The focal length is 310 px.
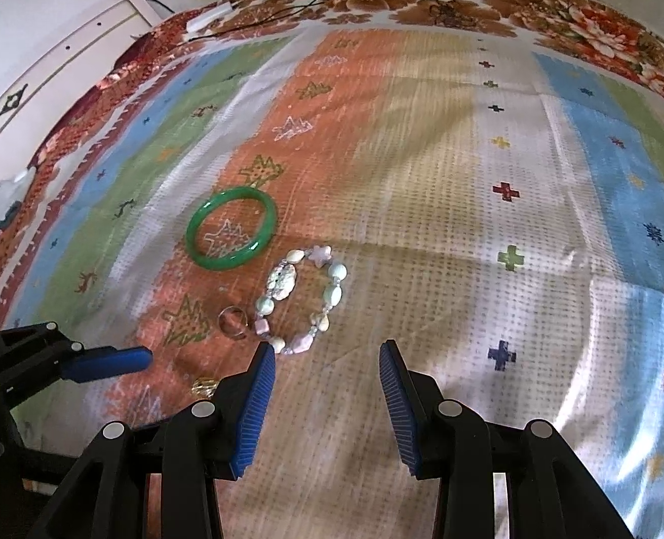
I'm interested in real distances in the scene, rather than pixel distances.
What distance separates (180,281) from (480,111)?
0.295 m

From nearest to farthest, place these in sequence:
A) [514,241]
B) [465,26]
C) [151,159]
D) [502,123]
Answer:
1. [514,241]
2. [502,123]
3. [151,159]
4. [465,26]

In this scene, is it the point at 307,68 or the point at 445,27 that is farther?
the point at 445,27

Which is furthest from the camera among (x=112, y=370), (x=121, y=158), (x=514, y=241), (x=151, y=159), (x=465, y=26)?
(x=465, y=26)

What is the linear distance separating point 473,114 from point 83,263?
403 mm

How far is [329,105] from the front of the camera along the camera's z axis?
0.281m

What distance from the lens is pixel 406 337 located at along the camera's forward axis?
157mm

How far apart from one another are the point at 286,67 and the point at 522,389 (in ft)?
1.407

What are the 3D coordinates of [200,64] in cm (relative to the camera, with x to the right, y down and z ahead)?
(-24.5, -38.7, 45.4)

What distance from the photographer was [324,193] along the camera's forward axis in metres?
0.219

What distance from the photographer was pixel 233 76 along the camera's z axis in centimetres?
37.4

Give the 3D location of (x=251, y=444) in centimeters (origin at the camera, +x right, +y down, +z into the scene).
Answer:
(-2.3, 5.0, 7.7)

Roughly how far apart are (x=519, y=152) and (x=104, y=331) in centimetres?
36.0

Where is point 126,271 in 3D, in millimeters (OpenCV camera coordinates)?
(-172, 1, 221)

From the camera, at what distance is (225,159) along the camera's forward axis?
26.9 cm

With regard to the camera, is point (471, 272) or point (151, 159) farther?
point (151, 159)

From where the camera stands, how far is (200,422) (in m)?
0.069

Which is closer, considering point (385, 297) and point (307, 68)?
point (385, 297)

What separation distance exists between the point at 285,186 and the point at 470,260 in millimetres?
145

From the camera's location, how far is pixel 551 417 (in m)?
0.116

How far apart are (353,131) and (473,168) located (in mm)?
107

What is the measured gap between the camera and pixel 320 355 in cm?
16.2

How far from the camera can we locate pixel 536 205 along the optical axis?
0.582 ft
